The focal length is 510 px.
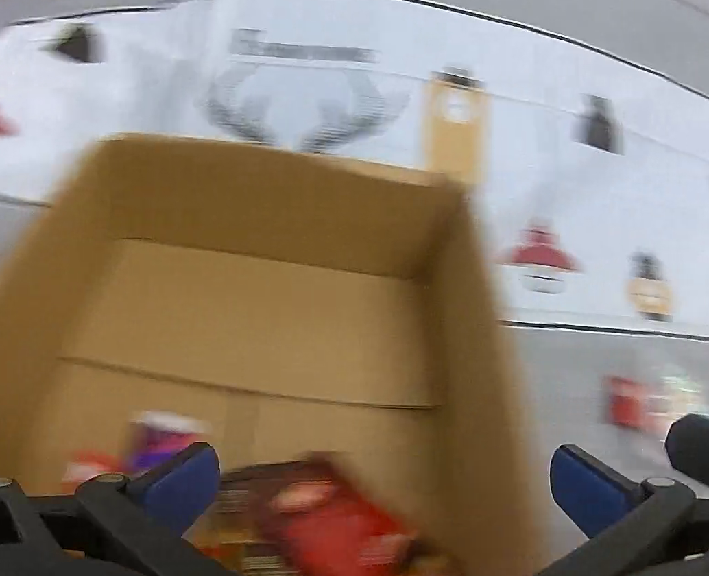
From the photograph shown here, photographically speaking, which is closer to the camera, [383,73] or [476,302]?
[476,302]

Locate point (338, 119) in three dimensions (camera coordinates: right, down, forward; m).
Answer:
(-0.016, -0.156, 0.458)

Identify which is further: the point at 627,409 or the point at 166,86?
the point at 166,86

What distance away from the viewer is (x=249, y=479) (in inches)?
10.45

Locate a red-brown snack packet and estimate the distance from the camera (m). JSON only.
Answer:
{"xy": [334, 526], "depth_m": 0.248}

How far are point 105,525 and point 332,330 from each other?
12.20 inches

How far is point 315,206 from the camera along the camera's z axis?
1.265 ft

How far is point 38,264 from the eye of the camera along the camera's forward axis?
0.276 m

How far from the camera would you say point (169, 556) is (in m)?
0.067

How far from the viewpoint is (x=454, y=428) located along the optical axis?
305 mm

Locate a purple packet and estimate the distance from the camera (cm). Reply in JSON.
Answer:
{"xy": [162, 437], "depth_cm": 29.0}

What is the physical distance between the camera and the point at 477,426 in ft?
0.894

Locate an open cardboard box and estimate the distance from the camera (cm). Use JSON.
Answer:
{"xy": [238, 307], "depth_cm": 38.0}

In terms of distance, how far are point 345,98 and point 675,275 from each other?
405 mm

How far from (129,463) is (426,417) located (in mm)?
196

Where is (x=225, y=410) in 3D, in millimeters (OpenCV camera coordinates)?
(-84, 78, 317)

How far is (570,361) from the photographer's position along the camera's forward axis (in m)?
0.429

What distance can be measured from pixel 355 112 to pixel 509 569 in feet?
1.303

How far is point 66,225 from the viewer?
0.306 meters

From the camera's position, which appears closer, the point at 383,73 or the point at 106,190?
the point at 106,190
